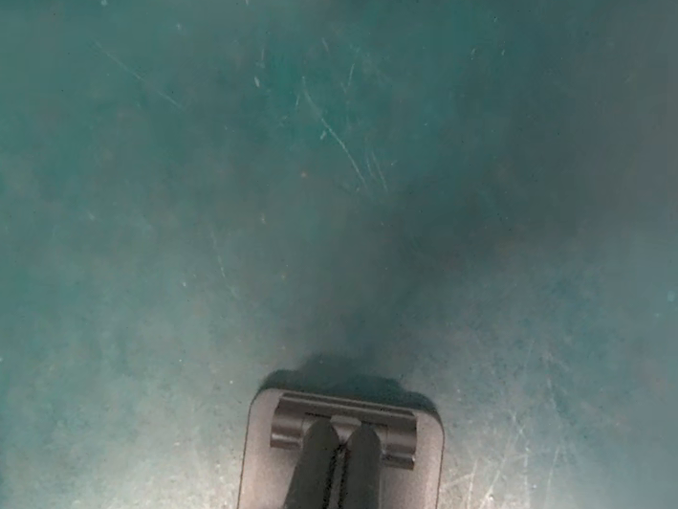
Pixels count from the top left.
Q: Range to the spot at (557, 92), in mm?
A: ~241 mm
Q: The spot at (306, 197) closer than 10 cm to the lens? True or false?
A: false
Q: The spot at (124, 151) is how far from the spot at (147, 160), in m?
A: ~0.010 m
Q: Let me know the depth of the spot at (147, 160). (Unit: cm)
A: ~24.7 cm
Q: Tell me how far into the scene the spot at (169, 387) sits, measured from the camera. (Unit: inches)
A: ~9.6 in
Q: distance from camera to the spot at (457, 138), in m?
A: ~0.242 m
